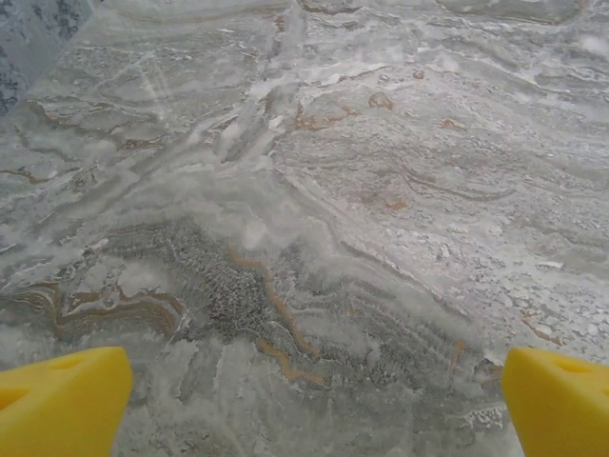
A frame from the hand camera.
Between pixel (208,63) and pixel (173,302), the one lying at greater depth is pixel (208,63).
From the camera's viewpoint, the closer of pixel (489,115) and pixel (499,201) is pixel (499,201).
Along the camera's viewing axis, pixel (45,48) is 34.3 cm out.
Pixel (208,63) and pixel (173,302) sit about 17.2 cm from each other.
